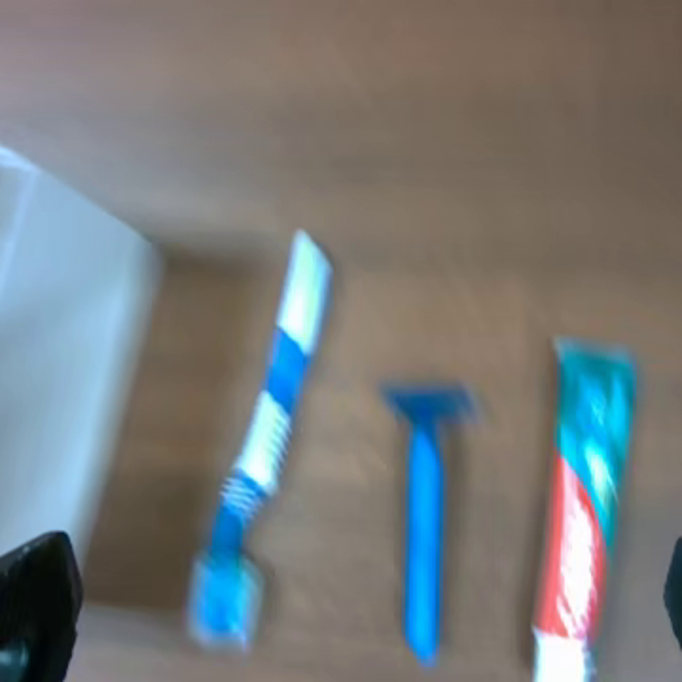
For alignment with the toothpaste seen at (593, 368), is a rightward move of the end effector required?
yes
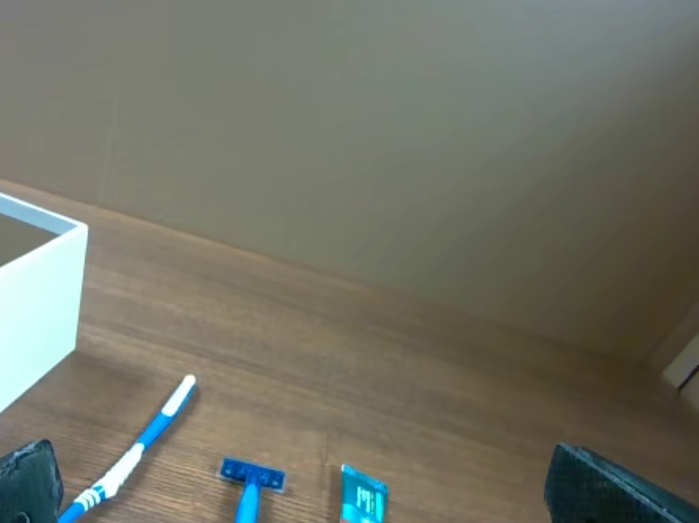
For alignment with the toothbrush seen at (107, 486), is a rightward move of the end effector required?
no
